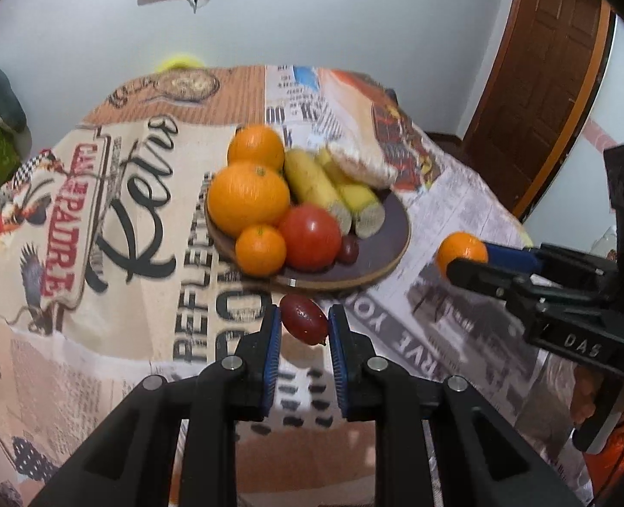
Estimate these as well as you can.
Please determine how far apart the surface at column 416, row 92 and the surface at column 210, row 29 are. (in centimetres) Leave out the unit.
133.5
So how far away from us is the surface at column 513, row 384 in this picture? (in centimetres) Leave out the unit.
16.6
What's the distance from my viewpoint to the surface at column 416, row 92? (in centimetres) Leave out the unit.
144.6
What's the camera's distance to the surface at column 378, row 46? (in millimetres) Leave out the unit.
1106
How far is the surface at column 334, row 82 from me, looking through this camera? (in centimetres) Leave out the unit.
46.4
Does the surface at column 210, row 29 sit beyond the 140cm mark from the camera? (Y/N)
N.
